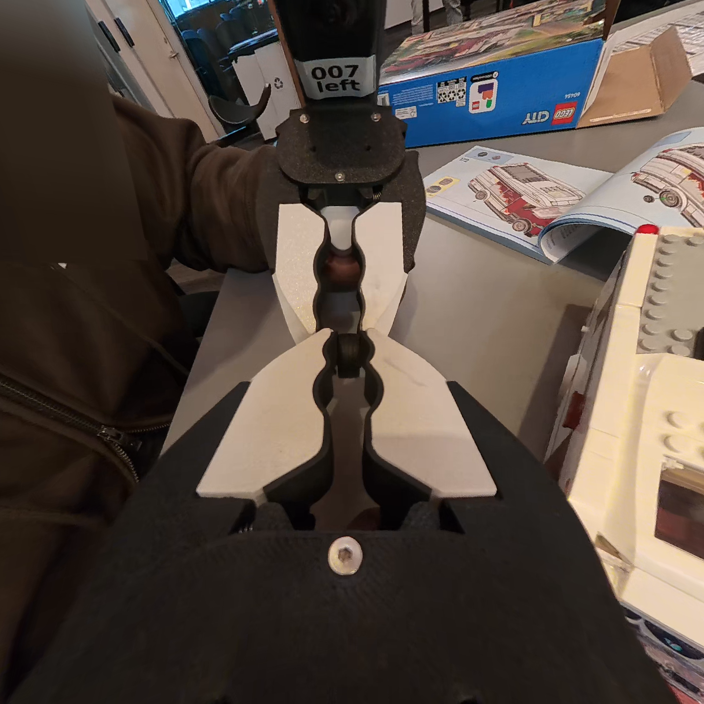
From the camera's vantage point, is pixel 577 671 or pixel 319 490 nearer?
pixel 577 671

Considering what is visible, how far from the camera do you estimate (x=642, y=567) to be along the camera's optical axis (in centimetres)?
7.5

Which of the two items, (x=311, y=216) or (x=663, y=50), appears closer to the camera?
(x=311, y=216)

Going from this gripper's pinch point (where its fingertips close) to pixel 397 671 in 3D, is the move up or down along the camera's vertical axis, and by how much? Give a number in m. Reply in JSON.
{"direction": "down", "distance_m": 0.050}

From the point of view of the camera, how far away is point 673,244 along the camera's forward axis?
133 mm

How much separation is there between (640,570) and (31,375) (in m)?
0.299

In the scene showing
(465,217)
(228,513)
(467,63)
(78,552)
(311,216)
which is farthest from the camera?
(467,63)

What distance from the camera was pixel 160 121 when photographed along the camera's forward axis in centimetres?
29.9

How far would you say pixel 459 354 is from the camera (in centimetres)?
21.4

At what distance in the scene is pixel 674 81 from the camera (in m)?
0.319

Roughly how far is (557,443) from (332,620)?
13.4 centimetres

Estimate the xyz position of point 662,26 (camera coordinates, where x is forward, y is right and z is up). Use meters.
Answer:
(0.435, 0.457, 0.479)

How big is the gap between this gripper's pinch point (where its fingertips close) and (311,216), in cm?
7.3

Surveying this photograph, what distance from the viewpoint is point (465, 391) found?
0.091 meters

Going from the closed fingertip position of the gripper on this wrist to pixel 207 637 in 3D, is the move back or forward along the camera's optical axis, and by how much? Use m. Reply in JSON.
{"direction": "back", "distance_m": 0.103}

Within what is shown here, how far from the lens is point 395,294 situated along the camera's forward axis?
6.22 inches

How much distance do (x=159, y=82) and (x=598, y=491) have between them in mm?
4022

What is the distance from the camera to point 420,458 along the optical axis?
7.1 cm

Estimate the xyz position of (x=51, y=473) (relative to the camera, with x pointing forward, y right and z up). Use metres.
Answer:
(0.186, -0.190, -0.077)

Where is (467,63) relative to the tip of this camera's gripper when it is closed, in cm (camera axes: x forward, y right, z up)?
(19.1, 13.3, 31.9)

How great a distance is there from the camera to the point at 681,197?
0.616 ft

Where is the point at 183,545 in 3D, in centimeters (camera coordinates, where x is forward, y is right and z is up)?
(5.5, -3.1, -3.6)

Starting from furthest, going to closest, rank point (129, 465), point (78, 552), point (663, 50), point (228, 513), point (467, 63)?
point (663, 50) > point (467, 63) > point (129, 465) > point (78, 552) > point (228, 513)

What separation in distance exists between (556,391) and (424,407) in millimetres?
143

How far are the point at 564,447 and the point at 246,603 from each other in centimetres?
12.9

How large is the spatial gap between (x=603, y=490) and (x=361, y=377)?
155mm

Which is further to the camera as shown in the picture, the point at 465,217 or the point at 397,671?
the point at 465,217
